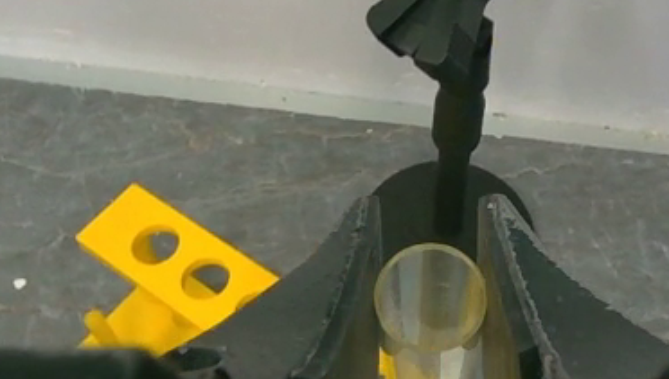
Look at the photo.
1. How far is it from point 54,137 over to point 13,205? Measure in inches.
About 2.2 in
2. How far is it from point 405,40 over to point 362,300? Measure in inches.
About 8.5 in
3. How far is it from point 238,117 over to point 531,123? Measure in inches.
About 8.0 in
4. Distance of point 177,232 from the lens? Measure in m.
About 0.391 m
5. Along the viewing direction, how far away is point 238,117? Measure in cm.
About 54.5 cm
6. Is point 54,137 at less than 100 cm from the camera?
Yes
